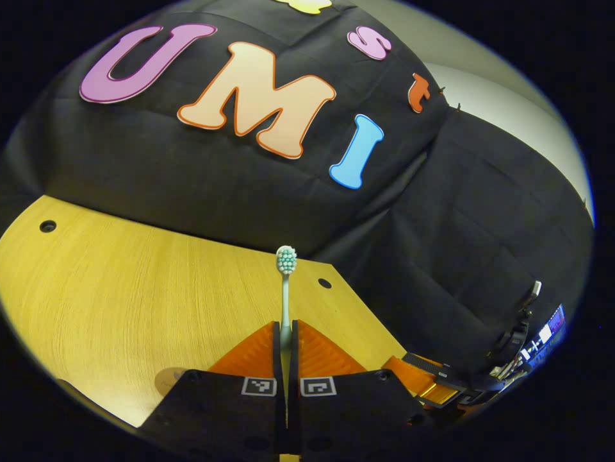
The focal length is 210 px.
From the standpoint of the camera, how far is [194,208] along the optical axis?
479 mm

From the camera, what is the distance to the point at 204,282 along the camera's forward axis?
1.324 feet

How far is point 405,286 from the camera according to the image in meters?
0.807

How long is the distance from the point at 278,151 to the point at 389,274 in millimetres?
731

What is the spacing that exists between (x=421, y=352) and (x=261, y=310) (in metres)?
0.832

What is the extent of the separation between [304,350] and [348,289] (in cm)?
66.9

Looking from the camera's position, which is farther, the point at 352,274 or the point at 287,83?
the point at 352,274

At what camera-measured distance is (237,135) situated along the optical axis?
1.375ft

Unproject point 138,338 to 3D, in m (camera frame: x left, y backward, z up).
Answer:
(0.252, -0.188, -0.184)

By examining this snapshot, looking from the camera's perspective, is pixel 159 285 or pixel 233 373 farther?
pixel 159 285

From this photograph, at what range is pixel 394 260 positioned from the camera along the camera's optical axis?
84.8 centimetres

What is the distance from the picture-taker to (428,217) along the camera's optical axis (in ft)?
2.540

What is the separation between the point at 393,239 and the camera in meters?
0.859

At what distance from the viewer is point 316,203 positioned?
64.5 cm

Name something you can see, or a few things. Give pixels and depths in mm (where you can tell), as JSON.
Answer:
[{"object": "pale toothbrush", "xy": [285, 276]}, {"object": "wooden desktop", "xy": [135, 289], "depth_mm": 265}, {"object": "round brown coaster", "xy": [168, 379]}]

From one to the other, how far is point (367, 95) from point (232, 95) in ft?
1.422

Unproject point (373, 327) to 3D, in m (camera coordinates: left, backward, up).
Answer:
(-0.213, -0.554, -0.337)

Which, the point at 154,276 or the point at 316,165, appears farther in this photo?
the point at 316,165
